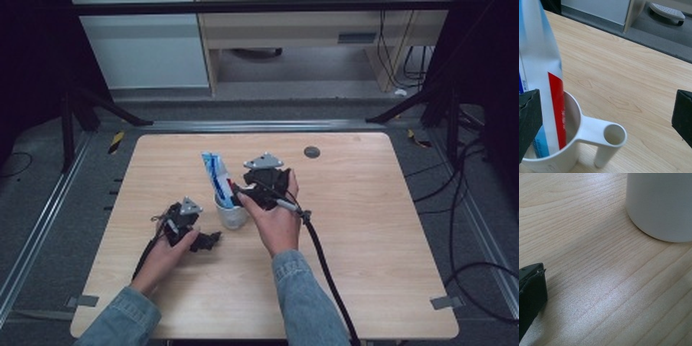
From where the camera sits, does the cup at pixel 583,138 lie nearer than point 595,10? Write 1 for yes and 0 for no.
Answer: 1
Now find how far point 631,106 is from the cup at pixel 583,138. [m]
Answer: It comes to 0.159 m.
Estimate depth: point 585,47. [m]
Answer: Maybe 0.369 m.
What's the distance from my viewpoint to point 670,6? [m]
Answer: Looks like 1.224 m.
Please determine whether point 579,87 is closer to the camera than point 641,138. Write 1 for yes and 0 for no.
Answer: 0
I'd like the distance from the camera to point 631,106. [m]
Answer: Close to 0.278 m.
